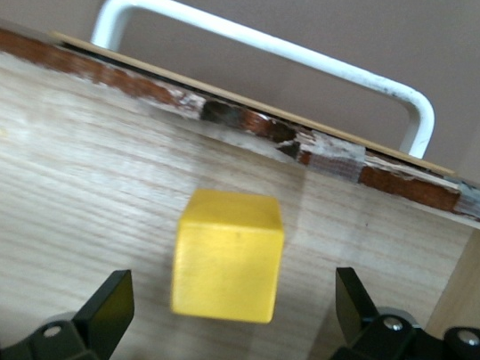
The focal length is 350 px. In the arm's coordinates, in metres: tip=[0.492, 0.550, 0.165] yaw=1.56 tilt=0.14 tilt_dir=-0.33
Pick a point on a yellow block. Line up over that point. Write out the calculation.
Yellow block: pixel (227, 256)
Where the gripper would land: (235, 274)
Error right in the picture ≈ -0.002 m
Error up in the picture ≈ 0.013 m
Picture right, in the arm's axes = (cos(yaw), sin(yaw)) = (cos(1.56), sin(1.56)) = (0.011, 1.000)
Picture up, in the arm's axes = (-sin(yaw), cos(yaw)) = (-1.000, 0.011)
Move = error right · picture right + error up · picture up = -0.002 · (0.011, 1.000) + 0.013 · (-1.000, 0.011) = (-0.013, -0.002) m
New position = tip + move = (0.492, 0.550) + (-0.013, -0.002) = (0.479, 0.548) m
Length of the move = √((-0.013)² + (-0.002)²) = 0.013 m
Lined up already (within 0.02 m)? 0.013 < 0.02, so yes
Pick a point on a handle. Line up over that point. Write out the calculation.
Handle: pixel (264, 45)
Where the gripper would land: (235, 274)
Error right in the picture ≈ 0.015 m
Error up in the picture ≈ 0.105 m
Picture right, in the arm's axes = (cos(yaw), sin(yaw)) = (cos(1.56), sin(1.56)) = (0.011, 1.000)
Picture up, in the arm's axes = (-sin(yaw), cos(yaw)) = (-1.000, 0.011)
Move = error right · picture right + error up · picture up = 0.015 · (0.011, 1.000) + 0.105 · (-1.000, 0.011) = (-0.105, 0.016) m
New position = tip + move = (0.492, 0.550) + (-0.105, 0.016) = (0.387, 0.566) m
Length of the move = √((-0.105)² + 0.016²) = 0.106 m
Lined up already (within 0.02 m)? 0.106 ≥ 0.02, so no
